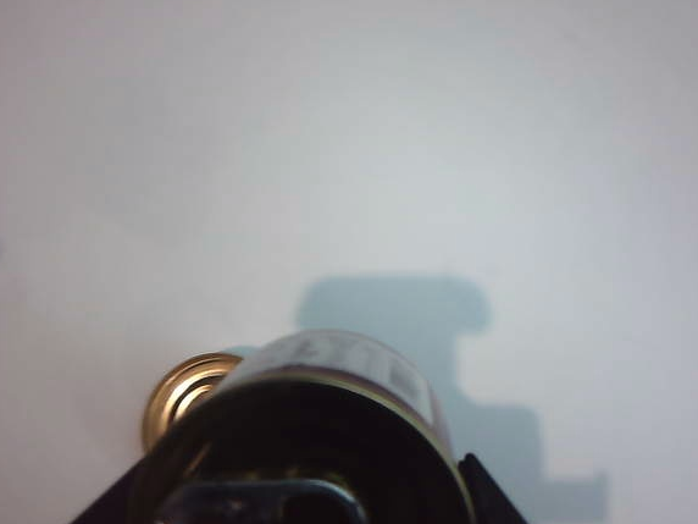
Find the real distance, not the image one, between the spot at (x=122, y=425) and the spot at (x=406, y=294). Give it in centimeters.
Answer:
about 14.2cm
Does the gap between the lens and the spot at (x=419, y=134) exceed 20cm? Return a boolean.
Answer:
true
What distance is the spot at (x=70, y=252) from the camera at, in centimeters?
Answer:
about 27.8cm
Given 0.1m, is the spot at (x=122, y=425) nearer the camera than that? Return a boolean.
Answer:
false
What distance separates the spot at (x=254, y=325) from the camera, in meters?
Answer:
about 0.263m
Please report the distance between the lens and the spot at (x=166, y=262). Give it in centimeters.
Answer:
about 27.4cm
